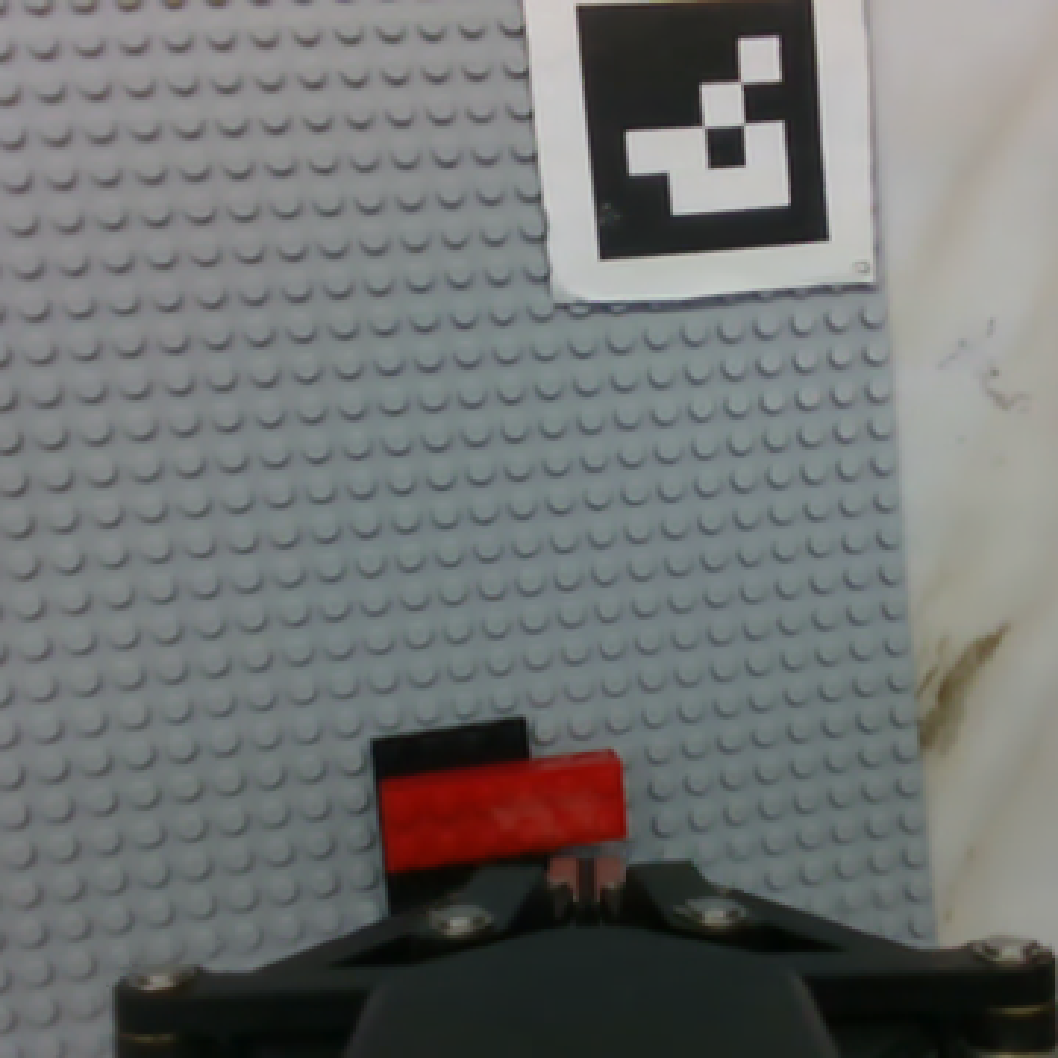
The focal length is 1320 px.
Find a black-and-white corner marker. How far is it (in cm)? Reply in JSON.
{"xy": [697, 98], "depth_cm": 27.4}
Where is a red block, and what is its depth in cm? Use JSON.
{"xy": [489, 812], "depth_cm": 26.4}
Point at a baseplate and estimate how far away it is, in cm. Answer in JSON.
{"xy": [180, 489], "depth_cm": 26.0}
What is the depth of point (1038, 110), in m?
0.293
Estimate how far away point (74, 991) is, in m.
0.264
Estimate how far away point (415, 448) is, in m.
0.270
